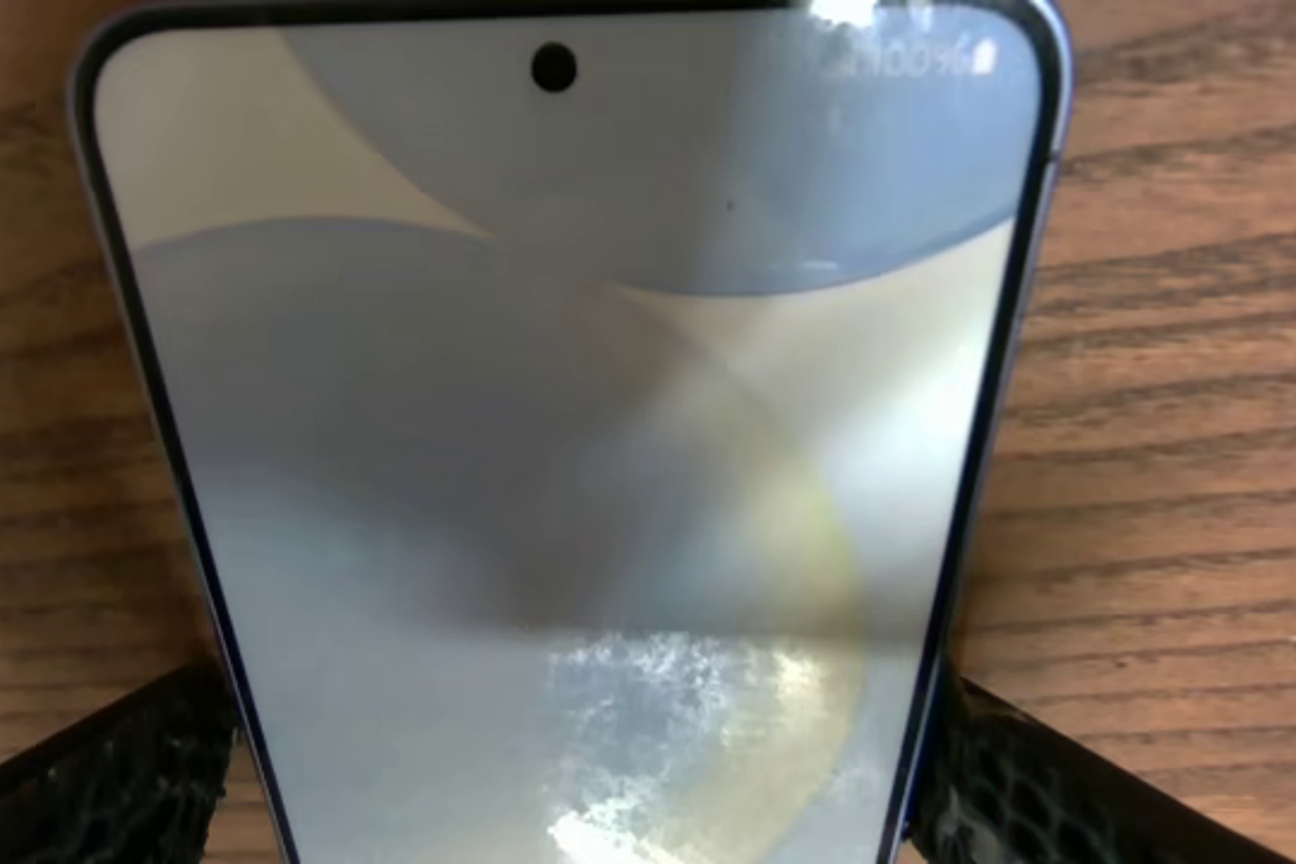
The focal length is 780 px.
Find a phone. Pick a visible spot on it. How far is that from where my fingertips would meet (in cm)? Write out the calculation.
Where the fingertips would meet: at (567, 709), depth ≈ 9.5 cm
Phone: at (570, 260), depth ≈ 6.8 cm
Forward = object depth − fingertip depth = 6.8 − 9.5 = -2.7 cm
Right of the fingertips ≈ 0.1 cm
Down from the fingertips ≈ -4.9 cm
Distance = √(forward² + right² + down²) = √((-2.7)² + 0.1² + (-4.9)²) = 5.6 cm
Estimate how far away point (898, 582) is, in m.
0.082
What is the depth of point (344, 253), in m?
0.068
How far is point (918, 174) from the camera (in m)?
0.065
